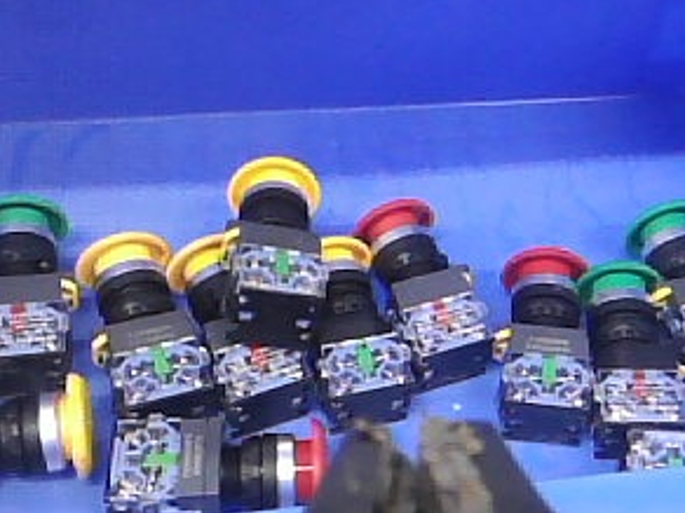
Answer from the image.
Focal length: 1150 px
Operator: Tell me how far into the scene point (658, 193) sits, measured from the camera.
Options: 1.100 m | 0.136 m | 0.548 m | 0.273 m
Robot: 0.548 m
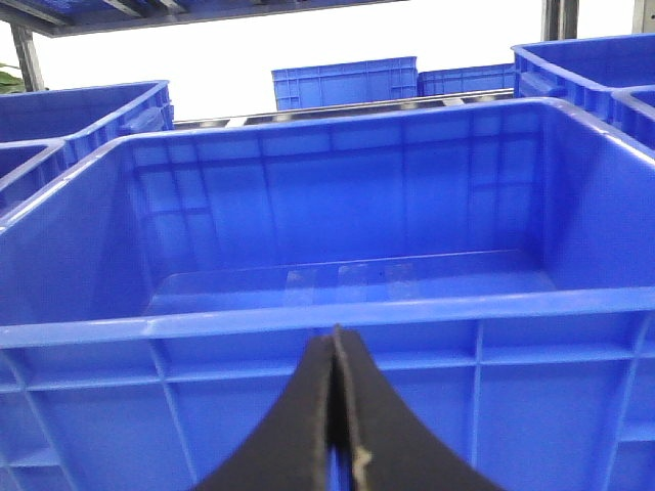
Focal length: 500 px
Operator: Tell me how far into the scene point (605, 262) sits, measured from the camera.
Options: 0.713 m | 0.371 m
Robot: 0.371 m
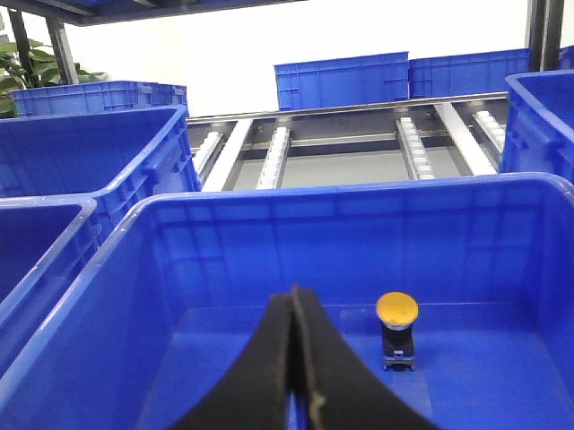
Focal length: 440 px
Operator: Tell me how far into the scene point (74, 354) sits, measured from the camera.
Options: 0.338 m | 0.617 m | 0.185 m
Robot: 0.338 m
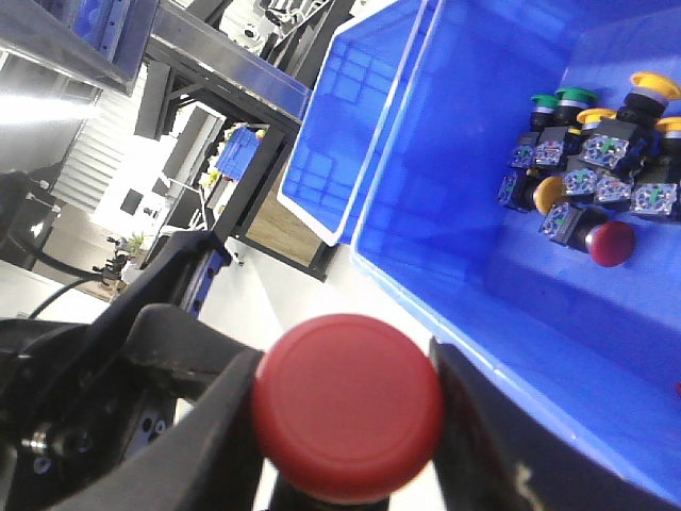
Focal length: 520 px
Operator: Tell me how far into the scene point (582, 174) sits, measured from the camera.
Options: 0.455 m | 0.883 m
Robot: 0.455 m
